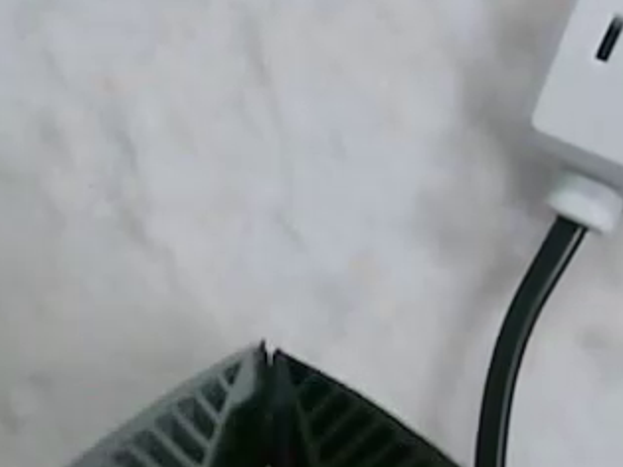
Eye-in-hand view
Compute the depth of the point at (64, 396) in camera coordinates.
Options: 38.8 centimeters | 16.0 centimeters | 60.4 centimeters | 24.9 centimeters
Answer: 16.0 centimeters
Compute the depth of the point at (196, 22) in camera coordinates.
Options: 30.8 centimeters | 15.8 centimeters | 60.1 centimeters | 8.1 centimeters
Answer: 15.8 centimeters
Compute the depth of the point at (84, 80) in camera coordinates.
Options: 16.3 centimeters | 9.8 centimeters
Answer: 16.3 centimeters
Compute the depth of the point at (598, 84) in camera coordinates.
Options: 46.7 centimeters | 12.3 centimeters | 91.0 centimeters | 24.0 centimeters
Answer: 12.3 centimeters
Compute the depth of the point at (285, 127) in camera coordinates.
Options: 8.0 centimeters | 15.2 centimeters
Answer: 15.2 centimeters
Compute the depth of the point at (248, 220) in camera coordinates.
Options: 15.3 centimeters | 9.9 centimeters
Answer: 15.3 centimeters
Depth to the point at (475, 131), please.
Options: 9.1 centimeters | 35.6 centimeters | 22.6 centimeters | 14.3 centimeters
Answer: 14.3 centimeters
Roughly how far is the point at (598, 84) from the point at (84, 80) in the actual scene?
Options: 4.2 centimeters | 2.0 centimeters | 9.0 centimeters | 0.9 centimeters
Answer: 9.0 centimeters
